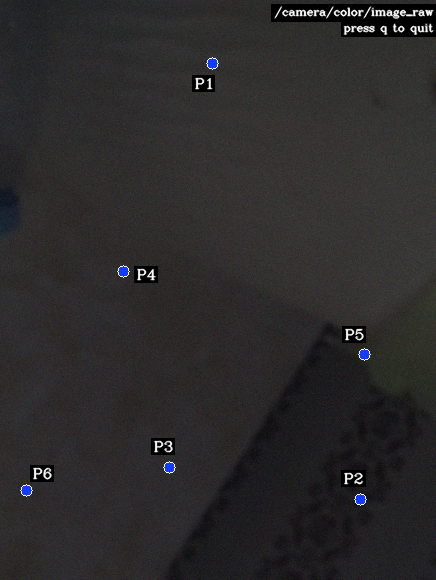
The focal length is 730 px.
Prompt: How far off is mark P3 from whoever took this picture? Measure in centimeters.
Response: That's 59.3 centimetres.

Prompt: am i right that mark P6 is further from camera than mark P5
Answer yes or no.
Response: yes

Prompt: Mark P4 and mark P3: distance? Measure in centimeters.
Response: About 18.9 centimetres apart.

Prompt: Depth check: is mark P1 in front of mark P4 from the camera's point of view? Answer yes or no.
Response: yes

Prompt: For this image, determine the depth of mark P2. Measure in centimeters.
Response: Depth: 67.6 centimetres.

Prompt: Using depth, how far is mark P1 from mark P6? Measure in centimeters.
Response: Roughly 32.5 centimetres.

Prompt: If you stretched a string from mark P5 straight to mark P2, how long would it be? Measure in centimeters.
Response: 39.4 centimetres

